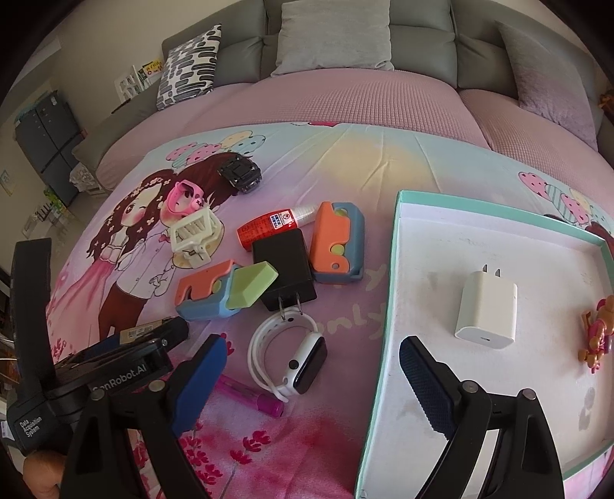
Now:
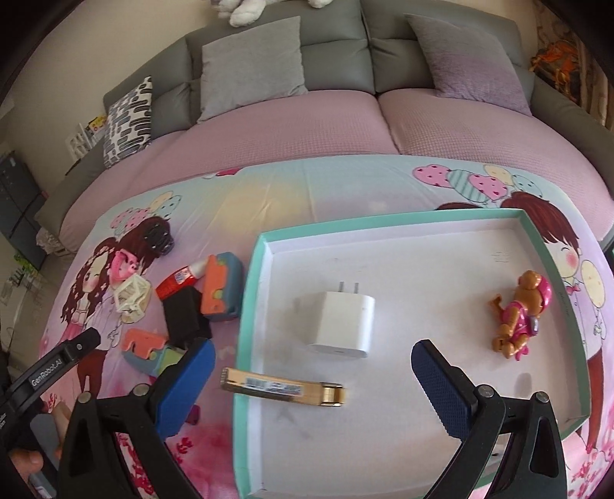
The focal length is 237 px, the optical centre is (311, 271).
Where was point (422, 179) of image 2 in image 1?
[527, 184]
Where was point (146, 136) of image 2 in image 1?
[208, 83]
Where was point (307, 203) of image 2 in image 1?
[429, 175]
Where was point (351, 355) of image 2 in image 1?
[490, 345]
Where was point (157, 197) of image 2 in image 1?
[230, 134]
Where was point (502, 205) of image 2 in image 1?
[588, 231]
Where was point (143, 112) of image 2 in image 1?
[208, 58]
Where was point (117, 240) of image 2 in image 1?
[175, 172]
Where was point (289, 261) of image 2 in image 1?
[421, 230]
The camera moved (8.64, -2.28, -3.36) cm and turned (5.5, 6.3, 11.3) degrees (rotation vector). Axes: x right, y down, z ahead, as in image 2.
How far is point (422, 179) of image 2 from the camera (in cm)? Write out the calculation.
Match in image 1: (527, 184)
Lens distortion: too large to triangulate
Depth ≈ 26.4 cm
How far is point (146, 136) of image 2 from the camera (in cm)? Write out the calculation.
Match in image 1: (208, 83)
Lens distortion: too large to triangulate
Depth ≈ 74.0 cm
